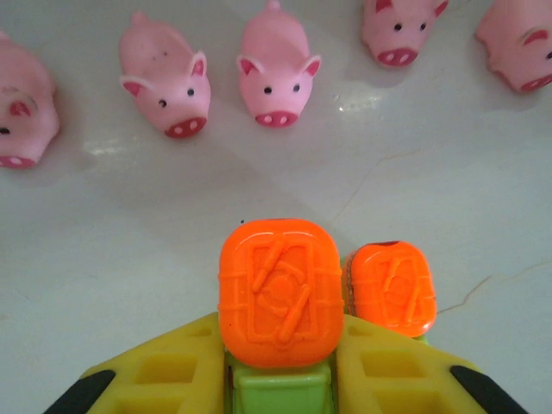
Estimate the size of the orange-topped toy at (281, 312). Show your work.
Physical span ~ 2.9 cm
Endpoints: (281, 219), (281, 366)
Apparent span = 366 - 219 = 147 px
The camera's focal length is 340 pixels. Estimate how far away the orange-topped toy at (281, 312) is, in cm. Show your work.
Depth = focal length * physical span / apparent span = 340 * 2.9 / 147 = 6.7 cm
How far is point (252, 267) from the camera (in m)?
0.066
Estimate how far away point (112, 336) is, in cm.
12.4
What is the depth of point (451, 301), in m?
0.136
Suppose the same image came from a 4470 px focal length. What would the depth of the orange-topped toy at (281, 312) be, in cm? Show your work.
Depth = focal length * physical span / apparent span = 4470 * 2.9 / 147 = 88.2 cm
